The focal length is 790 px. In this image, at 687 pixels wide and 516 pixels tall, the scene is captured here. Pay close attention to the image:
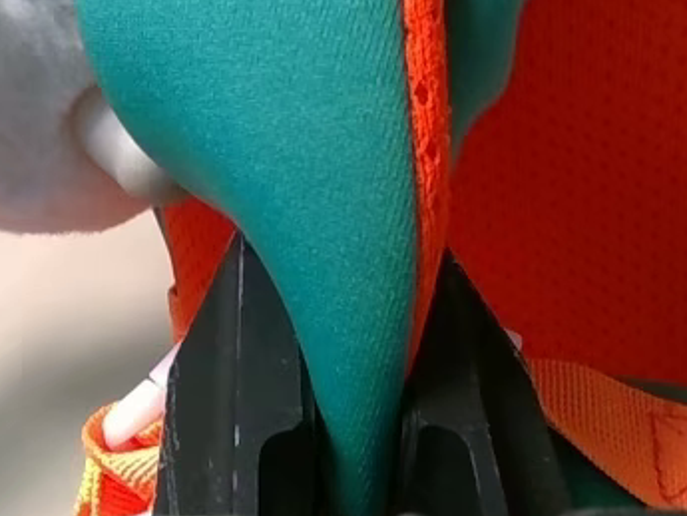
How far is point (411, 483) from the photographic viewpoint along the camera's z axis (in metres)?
0.084

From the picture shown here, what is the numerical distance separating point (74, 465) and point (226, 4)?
0.962 feet

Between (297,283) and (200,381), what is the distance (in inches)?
0.61

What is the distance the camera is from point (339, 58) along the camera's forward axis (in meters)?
0.073

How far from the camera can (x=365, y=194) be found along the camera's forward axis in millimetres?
75

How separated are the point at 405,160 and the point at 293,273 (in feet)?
0.055

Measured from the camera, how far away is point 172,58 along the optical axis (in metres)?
0.079

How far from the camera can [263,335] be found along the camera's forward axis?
0.286 ft

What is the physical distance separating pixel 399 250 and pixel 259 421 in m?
0.021

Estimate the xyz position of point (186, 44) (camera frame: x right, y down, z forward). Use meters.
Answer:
(-0.016, -0.022, 0.078)

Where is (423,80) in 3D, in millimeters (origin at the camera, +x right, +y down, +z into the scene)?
(7, -16, 72)

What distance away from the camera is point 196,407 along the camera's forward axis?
8.2 cm

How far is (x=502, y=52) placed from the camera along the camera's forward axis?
8.1 cm

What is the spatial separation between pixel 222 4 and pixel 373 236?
27 millimetres

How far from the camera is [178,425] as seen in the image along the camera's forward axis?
0.081 meters

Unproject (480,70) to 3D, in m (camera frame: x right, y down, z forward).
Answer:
(0.014, -0.019, 0.079)

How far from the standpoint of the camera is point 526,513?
2.92 inches
